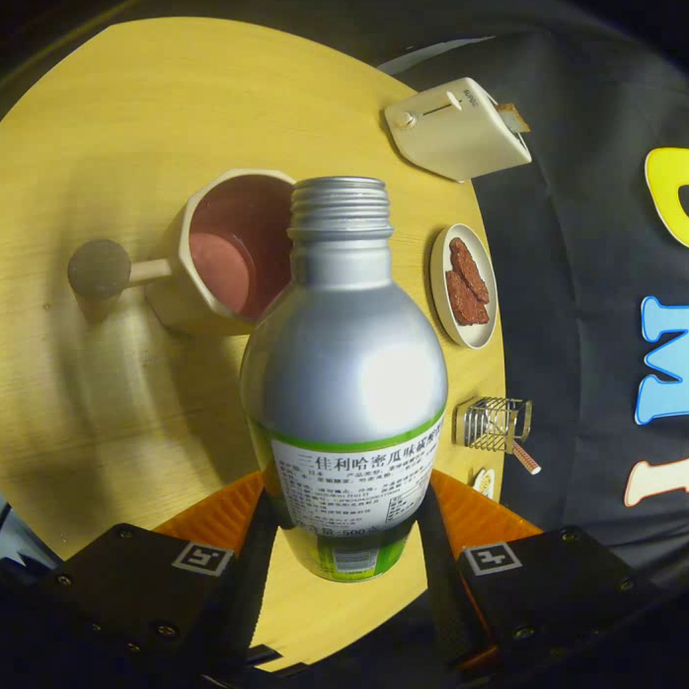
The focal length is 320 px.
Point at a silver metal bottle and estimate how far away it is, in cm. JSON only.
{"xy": [344, 372], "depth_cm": 7.6}
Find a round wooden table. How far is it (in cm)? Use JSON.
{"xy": [108, 176], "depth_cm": 16.7}
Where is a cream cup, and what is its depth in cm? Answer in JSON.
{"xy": [226, 249], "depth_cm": 23.4}
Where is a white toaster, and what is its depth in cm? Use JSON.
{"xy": [455, 125], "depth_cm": 30.6}
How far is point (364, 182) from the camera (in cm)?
7.6
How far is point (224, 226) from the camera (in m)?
0.213
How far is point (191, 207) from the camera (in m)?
0.120
